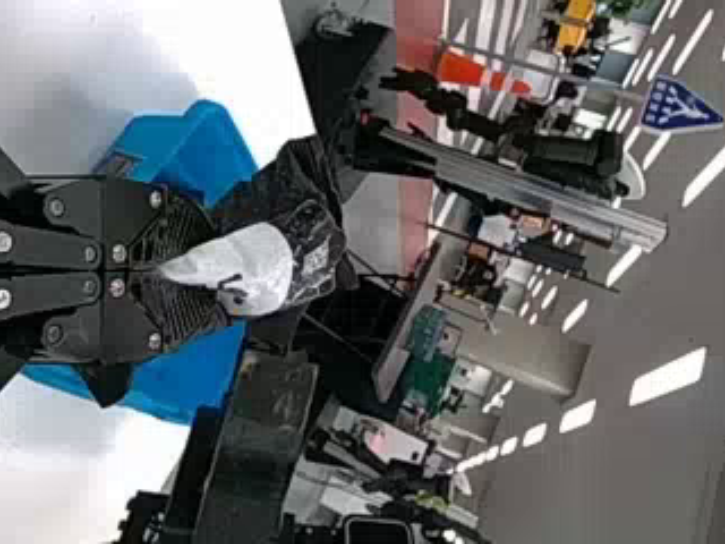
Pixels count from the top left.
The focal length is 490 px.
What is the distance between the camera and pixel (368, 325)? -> Around 280.5 cm.
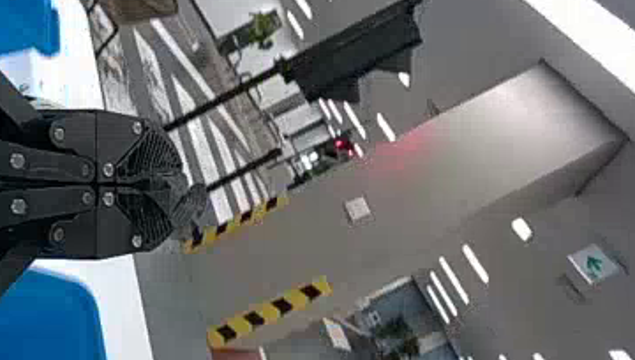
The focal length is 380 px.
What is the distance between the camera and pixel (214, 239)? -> Around 253.5 cm.
